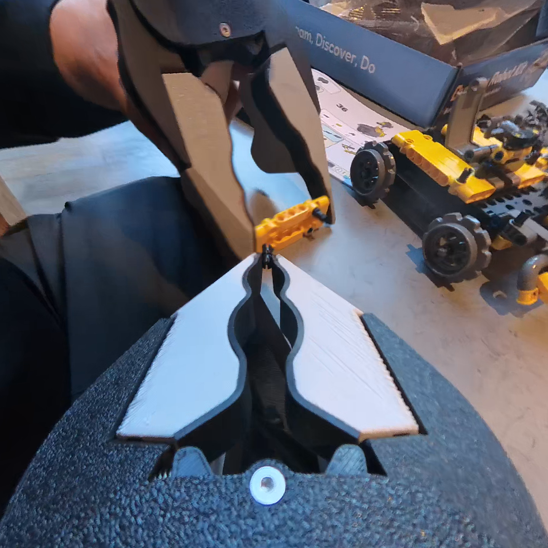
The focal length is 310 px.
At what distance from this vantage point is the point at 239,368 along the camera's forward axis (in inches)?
3.01

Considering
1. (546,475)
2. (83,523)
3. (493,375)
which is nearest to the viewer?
(83,523)

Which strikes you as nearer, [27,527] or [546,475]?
[27,527]

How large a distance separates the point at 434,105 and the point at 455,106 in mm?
114

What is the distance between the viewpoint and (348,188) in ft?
0.803

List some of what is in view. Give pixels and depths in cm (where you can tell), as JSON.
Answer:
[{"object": "yellow beam", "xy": [290, 223], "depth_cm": 18.1}, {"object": "small black pin", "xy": [266, 251]}, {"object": "bench", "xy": [498, 378], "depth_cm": 15.3}, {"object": "model", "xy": [522, 192], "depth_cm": 20.7}]

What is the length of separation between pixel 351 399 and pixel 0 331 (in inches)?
7.44

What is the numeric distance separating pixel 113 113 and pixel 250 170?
12.3 centimetres

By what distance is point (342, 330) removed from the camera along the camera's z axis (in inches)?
3.57

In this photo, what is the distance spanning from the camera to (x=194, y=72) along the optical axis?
156 millimetres

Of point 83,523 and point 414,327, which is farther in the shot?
point 414,327

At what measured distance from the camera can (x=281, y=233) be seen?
186 millimetres

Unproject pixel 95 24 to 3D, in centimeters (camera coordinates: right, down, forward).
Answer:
(-11.0, -15.2, 19.5)

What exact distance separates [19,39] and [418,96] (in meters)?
0.329

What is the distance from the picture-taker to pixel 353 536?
0.044m

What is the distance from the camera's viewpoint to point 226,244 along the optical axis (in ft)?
0.556

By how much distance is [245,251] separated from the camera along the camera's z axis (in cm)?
17.0

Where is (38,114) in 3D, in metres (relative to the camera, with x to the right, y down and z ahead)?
(-0.192, -0.129, 0.254)
